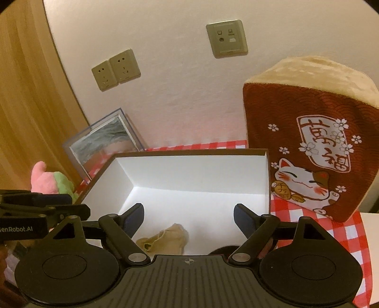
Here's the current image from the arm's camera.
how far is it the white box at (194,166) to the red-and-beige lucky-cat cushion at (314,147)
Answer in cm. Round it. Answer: roughly 22 centimeters
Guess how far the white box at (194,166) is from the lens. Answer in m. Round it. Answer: The white box at (194,166) sits about 0.34 meters away.
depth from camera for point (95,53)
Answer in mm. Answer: 417 millimeters from the camera.
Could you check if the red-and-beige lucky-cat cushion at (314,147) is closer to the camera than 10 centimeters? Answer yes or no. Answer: No.
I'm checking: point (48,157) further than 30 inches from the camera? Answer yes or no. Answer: No.
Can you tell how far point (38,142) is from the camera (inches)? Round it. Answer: The camera is 16 inches from point (38,142).
